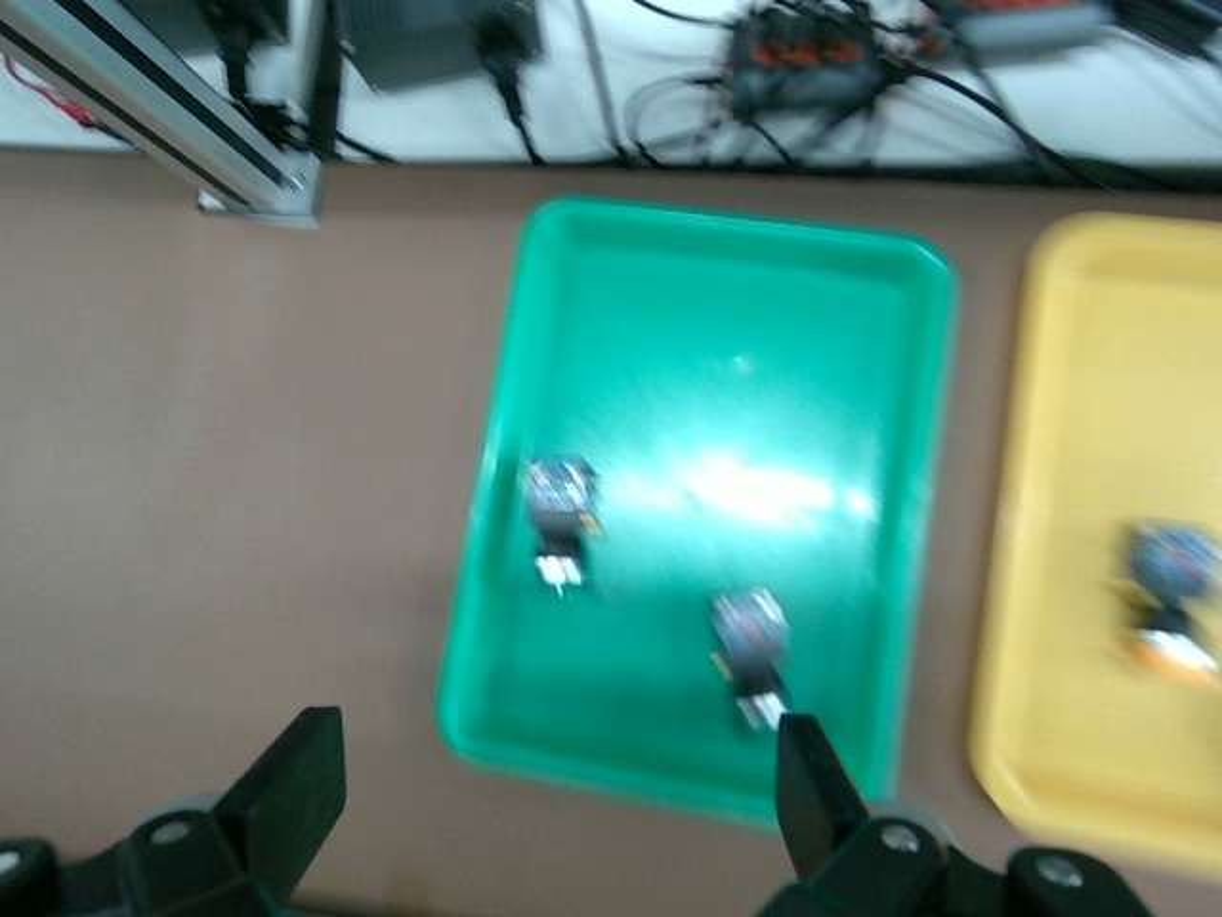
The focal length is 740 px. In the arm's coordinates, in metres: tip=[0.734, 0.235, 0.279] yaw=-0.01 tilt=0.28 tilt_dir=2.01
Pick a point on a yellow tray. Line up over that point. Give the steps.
Yellow tray: pixel (1089, 383)
Going straight down, the gripper lands at: (651, 623)
Error right in the image: about 0.254 m
Error up in the image: about 0.135 m
Image right, in the arm's axes = (cos(yaw), sin(yaw)) = (cos(-0.01), sin(-0.01)) = (1.000, -0.010)
Image up, in the arm's axes = (-sin(yaw), cos(yaw)) = (0.010, 1.000)
Move = error right * image right + error up * image up = 0.254 * (1.000, -0.010) + 0.135 * (0.010, 1.000) = (0.255, 0.132) m
Target = tip + move = (0.734, 0.235) + (0.255, 0.132) = (0.989, 0.367) m
Distance to move = sqrt(0.255^2 + 0.132^2) = 0.287 m
Lined up to begin with (within 0.02 m)? 0.287 >= 0.02, so no
